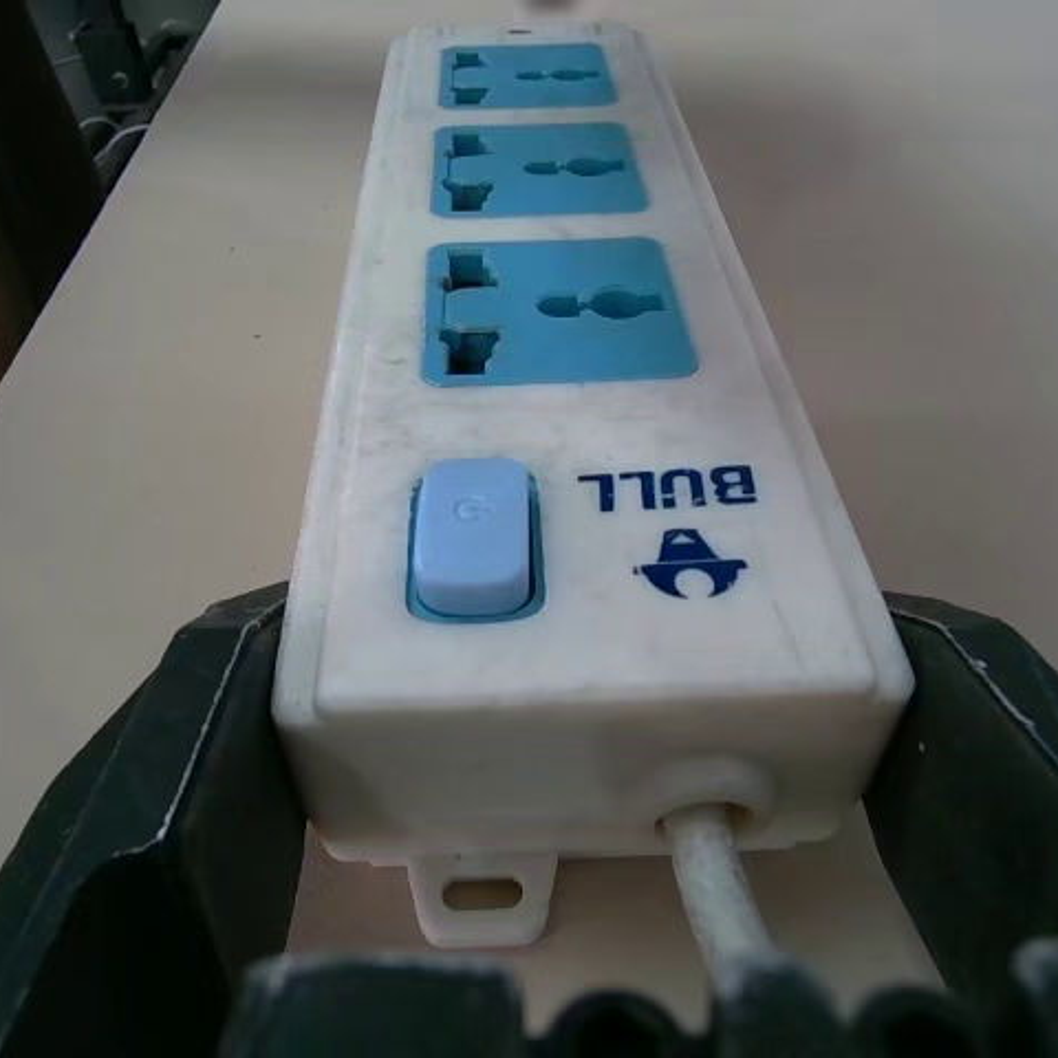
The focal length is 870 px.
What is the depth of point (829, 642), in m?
0.073
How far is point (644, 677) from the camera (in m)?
0.071
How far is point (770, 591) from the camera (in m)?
0.076
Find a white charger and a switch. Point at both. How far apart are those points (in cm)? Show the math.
White charger: pixel (589, 618), depth ≈ 7.5 cm
Switch: pixel (472, 549), depth ≈ 7.6 cm
Difference across the image ≈ 1.2 cm
Depth difference = 7.6 - 7.5 = 0.1 cm
Distance = √(difference across the image² + depth difference²) = √(1.2² + 0.1²) = 1.2 cm
